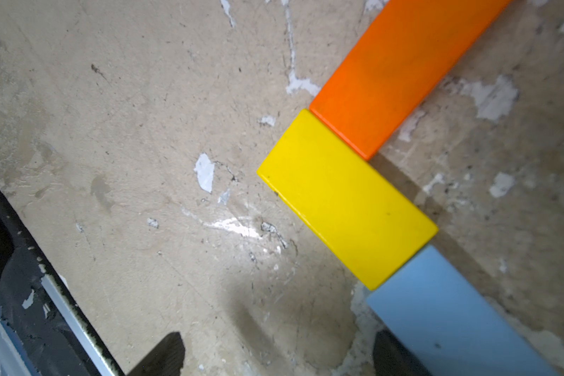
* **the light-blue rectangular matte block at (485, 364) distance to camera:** 75 mm
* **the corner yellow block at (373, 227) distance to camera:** 82 mm
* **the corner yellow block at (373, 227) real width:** 29 mm
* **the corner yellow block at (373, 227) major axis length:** 60 mm
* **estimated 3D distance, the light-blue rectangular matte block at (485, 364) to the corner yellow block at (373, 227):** 52 mm
